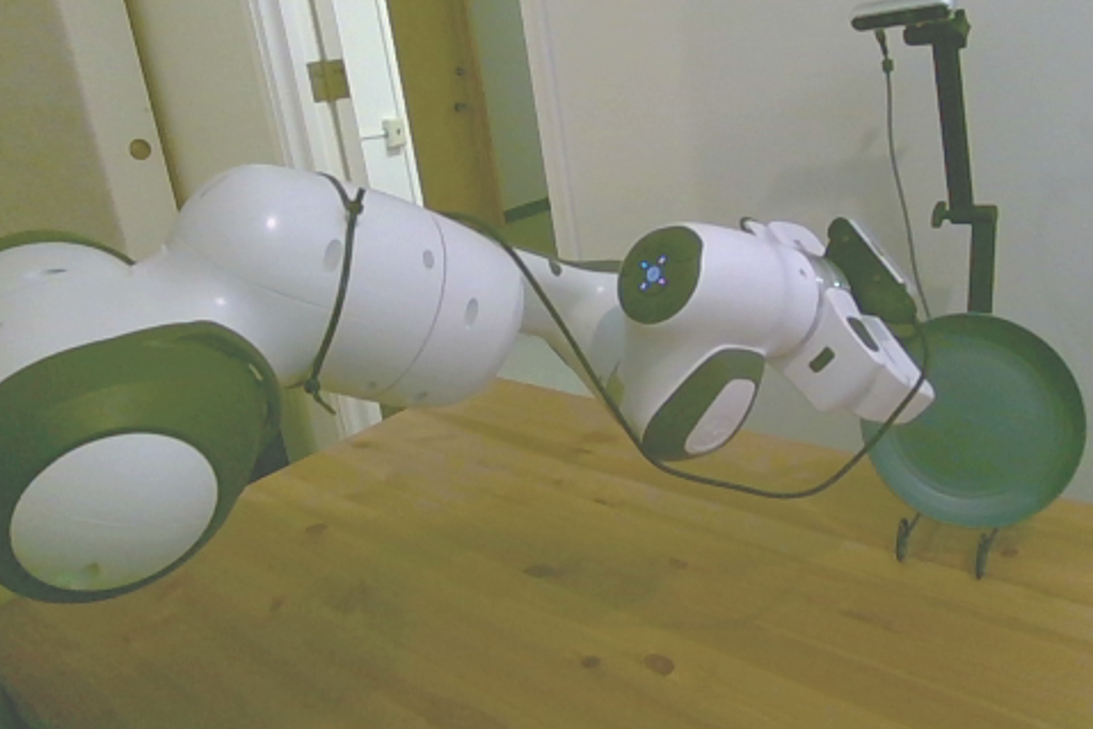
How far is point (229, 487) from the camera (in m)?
0.359
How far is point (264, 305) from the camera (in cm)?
39.3
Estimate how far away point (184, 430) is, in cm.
33.5
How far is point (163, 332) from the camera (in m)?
0.350
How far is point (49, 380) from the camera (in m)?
0.318
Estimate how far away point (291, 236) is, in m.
0.398
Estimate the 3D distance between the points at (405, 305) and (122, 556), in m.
0.158
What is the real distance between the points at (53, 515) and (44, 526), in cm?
0.5
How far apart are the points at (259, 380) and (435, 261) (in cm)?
10.5
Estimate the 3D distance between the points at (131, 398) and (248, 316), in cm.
7.3
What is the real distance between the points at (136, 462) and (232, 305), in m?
0.085
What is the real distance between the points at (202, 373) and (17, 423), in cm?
6.2
